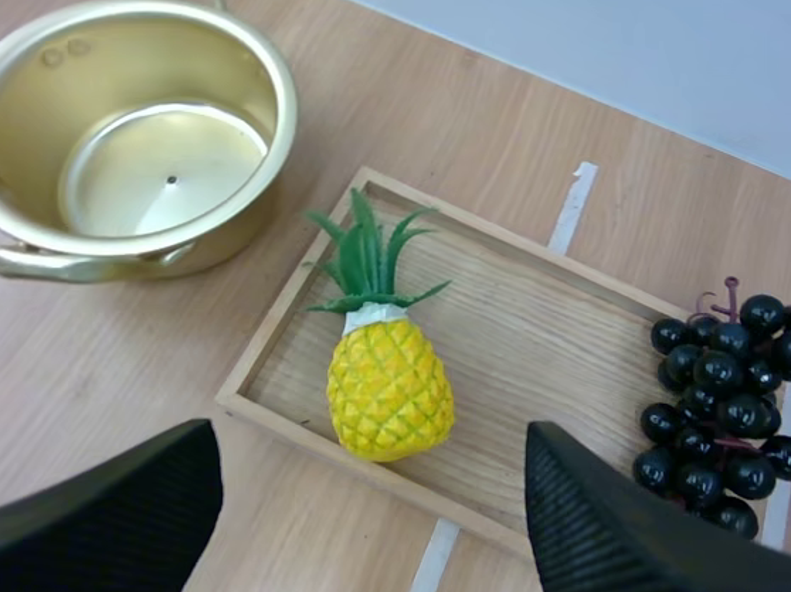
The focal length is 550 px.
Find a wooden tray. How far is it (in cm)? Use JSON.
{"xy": [539, 339], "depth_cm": 31.7}
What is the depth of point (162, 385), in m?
0.29
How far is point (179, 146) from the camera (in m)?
0.35
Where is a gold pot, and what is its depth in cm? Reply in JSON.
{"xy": [136, 116], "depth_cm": 34.6}
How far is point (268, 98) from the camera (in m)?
0.32
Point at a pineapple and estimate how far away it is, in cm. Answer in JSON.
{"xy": [389, 388], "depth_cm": 23.9}
